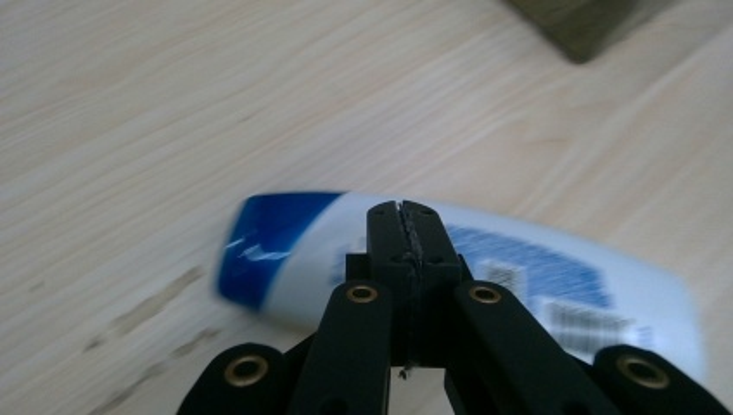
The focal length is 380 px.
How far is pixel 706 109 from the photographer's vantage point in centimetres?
20.7

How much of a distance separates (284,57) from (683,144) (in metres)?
0.220

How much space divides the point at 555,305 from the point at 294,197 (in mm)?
103

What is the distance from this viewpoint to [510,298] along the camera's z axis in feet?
0.232

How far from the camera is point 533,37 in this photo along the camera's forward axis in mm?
222

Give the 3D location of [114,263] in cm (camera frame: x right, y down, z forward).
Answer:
(-10.9, 2.4, 16.1)

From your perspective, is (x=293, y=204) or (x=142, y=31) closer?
(x=293, y=204)

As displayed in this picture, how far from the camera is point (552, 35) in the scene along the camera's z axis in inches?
8.47

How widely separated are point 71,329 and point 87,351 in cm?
1.2

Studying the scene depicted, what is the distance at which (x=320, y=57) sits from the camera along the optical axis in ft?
0.685

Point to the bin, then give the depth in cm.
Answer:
(588, 21), 19.4 cm

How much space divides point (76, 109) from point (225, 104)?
7.5 centimetres

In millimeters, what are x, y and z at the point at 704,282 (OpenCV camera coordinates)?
(154, 34, 170)

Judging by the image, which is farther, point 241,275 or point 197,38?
point 197,38

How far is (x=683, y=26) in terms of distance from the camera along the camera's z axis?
0.757ft

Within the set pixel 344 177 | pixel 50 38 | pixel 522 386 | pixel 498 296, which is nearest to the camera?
pixel 522 386

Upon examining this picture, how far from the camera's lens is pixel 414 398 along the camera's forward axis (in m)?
0.143

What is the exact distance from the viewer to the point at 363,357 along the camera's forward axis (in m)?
0.056

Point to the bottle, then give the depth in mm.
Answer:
[536, 277], 125 mm
